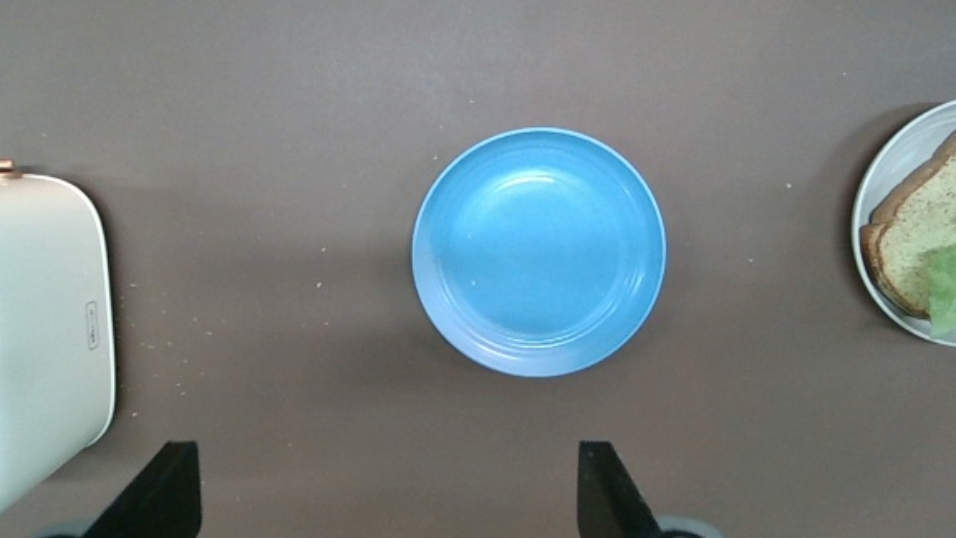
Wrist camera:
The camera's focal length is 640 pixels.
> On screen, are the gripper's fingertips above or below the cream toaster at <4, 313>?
below
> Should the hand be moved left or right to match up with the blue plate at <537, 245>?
right
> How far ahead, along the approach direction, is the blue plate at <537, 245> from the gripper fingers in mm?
357 mm
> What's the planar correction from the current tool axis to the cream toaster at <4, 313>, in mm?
left 259 mm; down 22 mm
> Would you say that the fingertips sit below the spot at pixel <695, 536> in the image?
no
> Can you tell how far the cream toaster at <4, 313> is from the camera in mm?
401 mm
